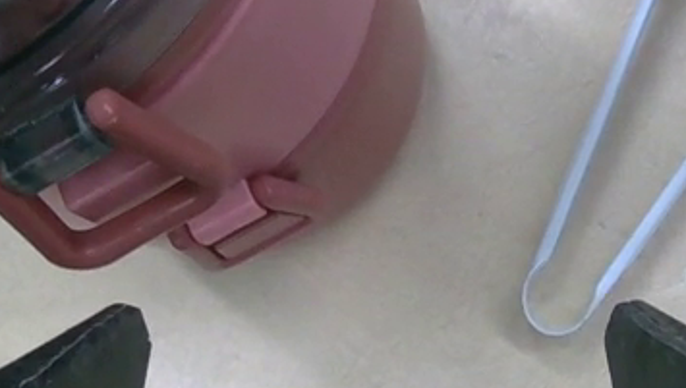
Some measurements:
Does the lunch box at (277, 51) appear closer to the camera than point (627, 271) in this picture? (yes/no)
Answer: Yes.
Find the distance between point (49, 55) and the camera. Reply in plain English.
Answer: 13.7 cm or so.
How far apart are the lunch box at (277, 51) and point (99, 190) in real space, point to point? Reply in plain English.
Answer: 4.5 cm or so.
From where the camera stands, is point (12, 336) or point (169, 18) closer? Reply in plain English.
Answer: Point (169, 18) is closer.
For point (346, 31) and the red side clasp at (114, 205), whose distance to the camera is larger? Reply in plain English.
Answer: Point (346, 31) is the farther one.
